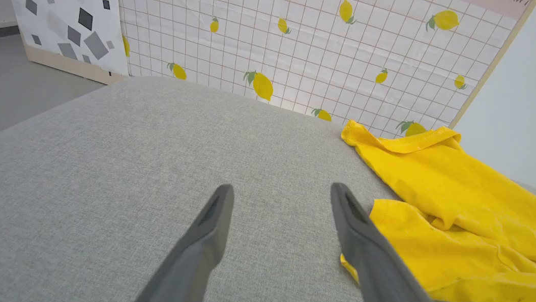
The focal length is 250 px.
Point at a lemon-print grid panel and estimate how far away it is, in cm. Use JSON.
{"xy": [304, 51], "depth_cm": 81.6}
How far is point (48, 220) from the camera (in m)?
0.184
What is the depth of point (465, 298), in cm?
18.2
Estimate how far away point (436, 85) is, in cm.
78.7
